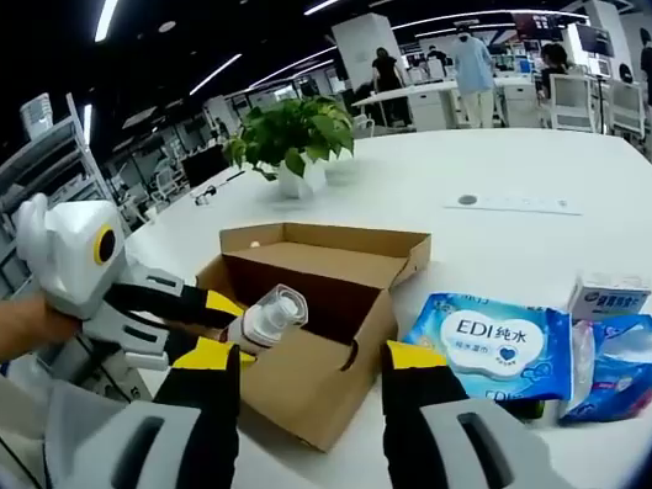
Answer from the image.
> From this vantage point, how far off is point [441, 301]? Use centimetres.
26.4 cm
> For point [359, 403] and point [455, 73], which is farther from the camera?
Point [455, 73]
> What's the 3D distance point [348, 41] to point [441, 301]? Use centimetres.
591.9 cm
